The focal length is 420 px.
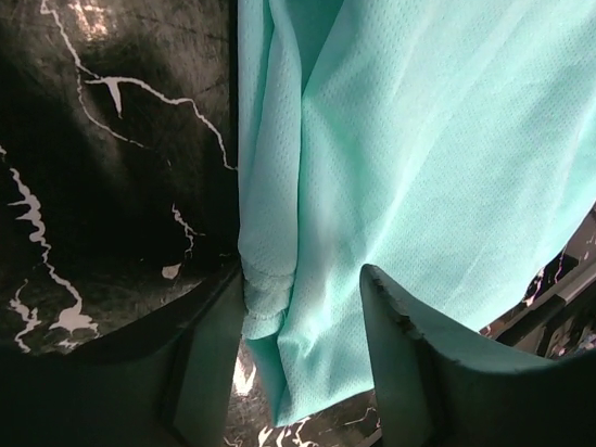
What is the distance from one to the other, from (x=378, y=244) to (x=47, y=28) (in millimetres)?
115

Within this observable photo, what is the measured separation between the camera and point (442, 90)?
12.9 cm

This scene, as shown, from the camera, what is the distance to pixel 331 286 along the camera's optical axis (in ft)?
0.493

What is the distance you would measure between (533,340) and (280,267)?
0.352 metres

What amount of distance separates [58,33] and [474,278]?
16.9cm

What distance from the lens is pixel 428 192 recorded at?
0.156m

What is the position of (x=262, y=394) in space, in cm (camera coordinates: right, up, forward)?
(-1.6, -7.7, 19.1)

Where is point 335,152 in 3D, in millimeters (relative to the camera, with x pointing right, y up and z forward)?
(11, 21, 125)

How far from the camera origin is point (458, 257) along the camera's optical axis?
0.570 ft

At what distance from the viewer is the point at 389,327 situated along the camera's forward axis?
10.1 centimetres

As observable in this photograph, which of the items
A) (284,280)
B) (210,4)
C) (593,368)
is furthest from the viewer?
(284,280)

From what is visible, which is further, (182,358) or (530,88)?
(530,88)

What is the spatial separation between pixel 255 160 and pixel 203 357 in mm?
58

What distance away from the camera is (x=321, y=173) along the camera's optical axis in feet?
0.416

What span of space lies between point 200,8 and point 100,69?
0.097 feet

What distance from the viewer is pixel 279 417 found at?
6.12 inches

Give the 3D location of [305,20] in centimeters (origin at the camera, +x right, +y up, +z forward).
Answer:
(0.2, 5.4, 11.1)

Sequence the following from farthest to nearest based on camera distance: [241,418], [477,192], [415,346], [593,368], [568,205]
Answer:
1. [568,205]
2. [241,418]
3. [477,192]
4. [415,346]
5. [593,368]

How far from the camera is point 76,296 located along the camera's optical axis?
0.124m

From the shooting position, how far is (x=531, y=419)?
4.3 centimetres

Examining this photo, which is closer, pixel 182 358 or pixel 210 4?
pixel 182 358

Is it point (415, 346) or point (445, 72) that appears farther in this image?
point (445, 72)

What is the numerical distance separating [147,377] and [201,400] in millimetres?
36
